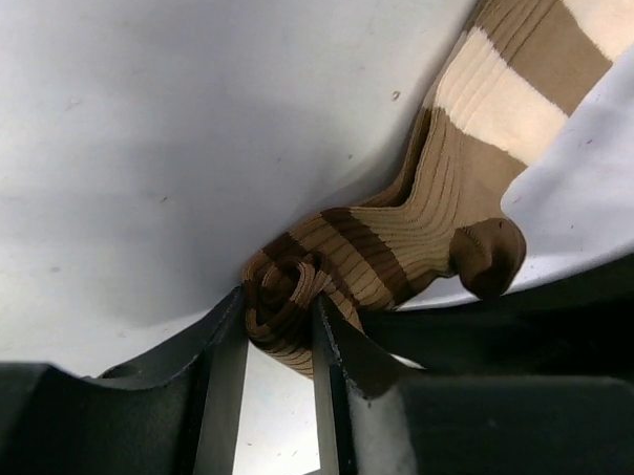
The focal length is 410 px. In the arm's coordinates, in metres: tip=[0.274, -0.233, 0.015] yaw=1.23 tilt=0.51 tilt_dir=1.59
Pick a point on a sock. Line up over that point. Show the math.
Sock: pixel (530, 54)
Going straight down, the gripper lands at: (280, 296)
Error right in the picture ≈ 0.093 m
Error up in the picture ≈ 0.072 m
Picture right, in the arm's axes = (cos(yaw), sin(yaw)) = (cos(1.23), sin(1.23)) = (0.334, 0.942)
Picture up, in the arm's axes = (-sin(yaw), cos(yaw)) = (-0.942, 0.334)
Move = error right × picture right + error up × picture up = 0.093 × (0.334, 0.942) + 0.072 × (-0.942, 0.334) = (-0.037, 0.112) m
Goal = tip + move = (0.274, -0.233) + (-0.037, 0.112) = (0.237, -0.121) m
Distance to move = √((-0.037)² + 0.112²) = 0.118 m
Lined up to begin with (within 0.02 m)? 0.118 ≥ 0.02, so no
